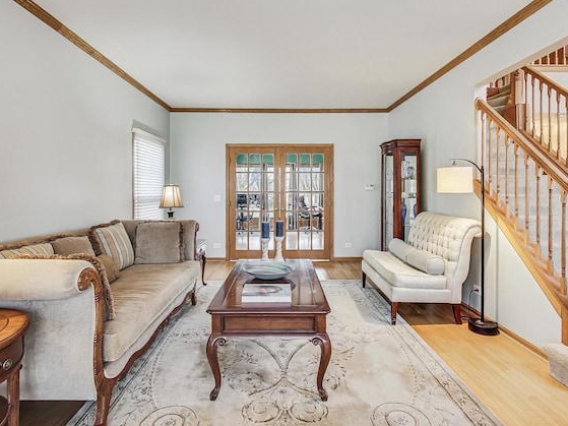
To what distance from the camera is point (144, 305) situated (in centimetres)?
233

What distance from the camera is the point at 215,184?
613 centimetres

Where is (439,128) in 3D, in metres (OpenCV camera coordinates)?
(1.91, -1.04, 4.36)

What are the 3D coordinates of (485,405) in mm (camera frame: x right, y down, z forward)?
(1157, 1105, 2045)

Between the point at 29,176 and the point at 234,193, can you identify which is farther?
the point at 234,193

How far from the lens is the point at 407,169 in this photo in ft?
15.7

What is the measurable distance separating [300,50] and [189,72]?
57.4 inches

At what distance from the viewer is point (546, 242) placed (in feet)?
10.3

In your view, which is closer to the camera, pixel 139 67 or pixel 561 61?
pixel 139 67

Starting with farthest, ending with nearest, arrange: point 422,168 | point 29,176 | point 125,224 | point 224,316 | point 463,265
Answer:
point 422,168
point 125,224
point 463,265
point 29,176
point 224,316

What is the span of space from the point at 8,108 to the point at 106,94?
1.50 m

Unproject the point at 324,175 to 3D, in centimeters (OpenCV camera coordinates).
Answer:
(71, -66, 619)

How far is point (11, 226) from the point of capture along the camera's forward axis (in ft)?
8.22

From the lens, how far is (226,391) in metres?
2.17

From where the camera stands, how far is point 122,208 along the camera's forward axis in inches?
167

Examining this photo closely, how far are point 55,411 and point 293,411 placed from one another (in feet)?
4.43

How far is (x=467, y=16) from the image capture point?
115 inches

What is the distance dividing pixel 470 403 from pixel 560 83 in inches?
188

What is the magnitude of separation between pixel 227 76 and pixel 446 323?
3688 mm

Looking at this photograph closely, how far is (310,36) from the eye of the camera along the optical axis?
3.24 meters

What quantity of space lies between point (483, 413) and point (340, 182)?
4520mm

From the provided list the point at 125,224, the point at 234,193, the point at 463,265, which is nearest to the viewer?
the point at 463,265

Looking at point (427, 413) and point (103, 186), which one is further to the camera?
point (103, 186)
